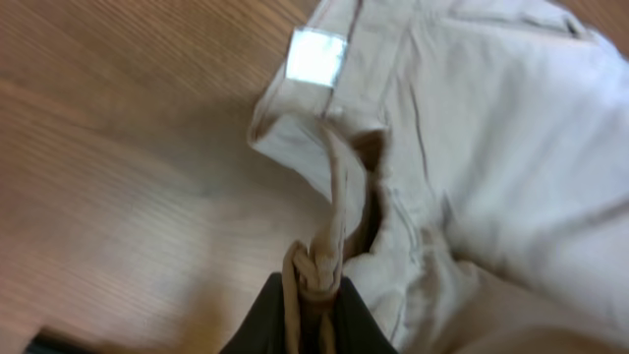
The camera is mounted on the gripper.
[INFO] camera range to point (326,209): 29.8 centimeters
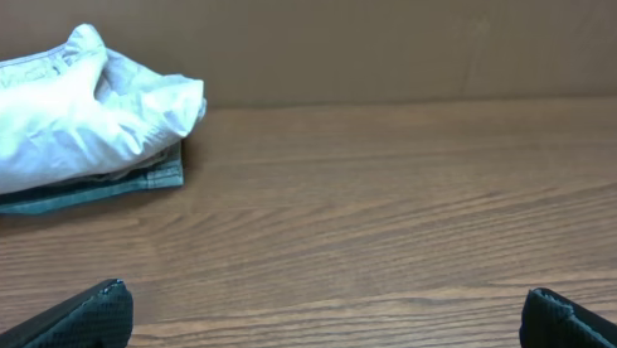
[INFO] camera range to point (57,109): 34.7 centimeters
